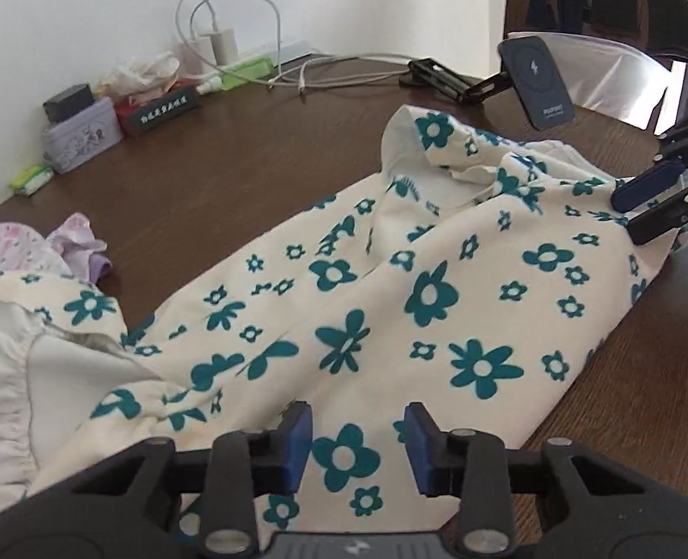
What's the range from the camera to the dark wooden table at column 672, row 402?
Around 0.172 metres.
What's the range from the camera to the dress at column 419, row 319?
Around 0.210 metres.
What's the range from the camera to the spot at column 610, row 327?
Around 0.200 metres.
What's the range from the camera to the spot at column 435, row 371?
Around 0.192 metres.
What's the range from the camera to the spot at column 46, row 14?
Around 0.418 metres.
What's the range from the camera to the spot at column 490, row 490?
Around 0.072 metres.
